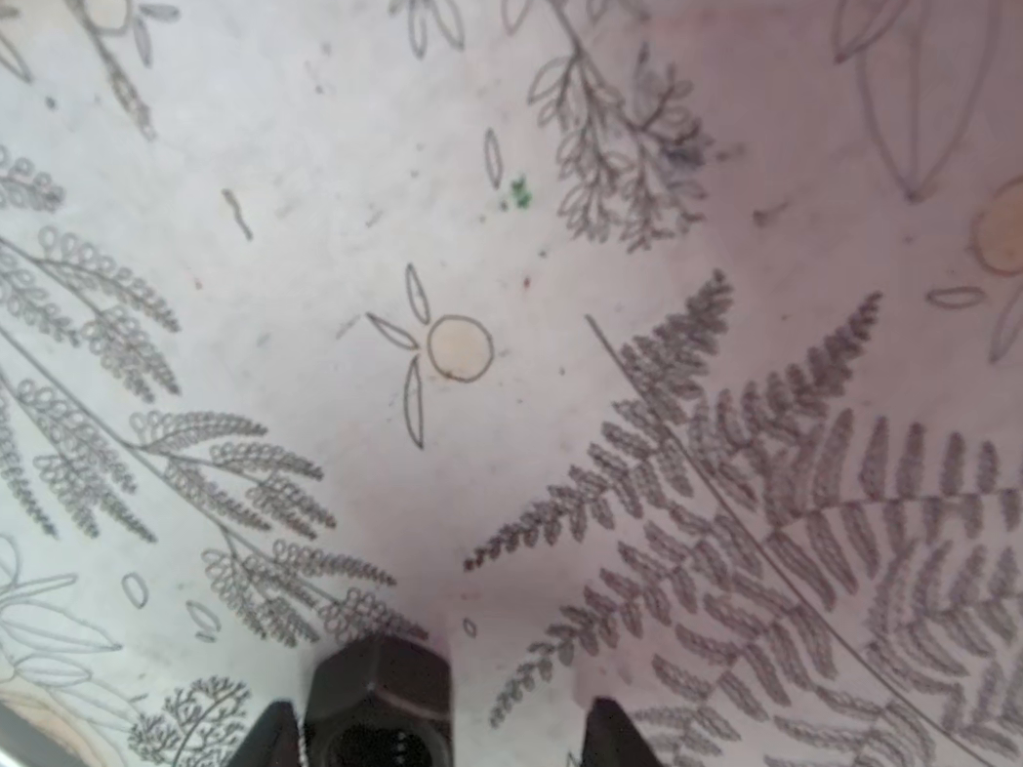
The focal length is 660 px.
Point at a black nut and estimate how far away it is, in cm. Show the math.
Position in the image: (378, 718)
Edge pixels: (304, 727), (451, 721)
Size in the image = √((451 − 304)² + (727 − 721)²) = 147 px
True size ≈ 2.0 cm
Distance = focal length × true size ÷ size in the image = 660 × 2.0 ÷ 147 = 9.0 cm
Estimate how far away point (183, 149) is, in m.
0.074
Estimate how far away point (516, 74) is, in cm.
7.1
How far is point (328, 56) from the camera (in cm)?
7.1
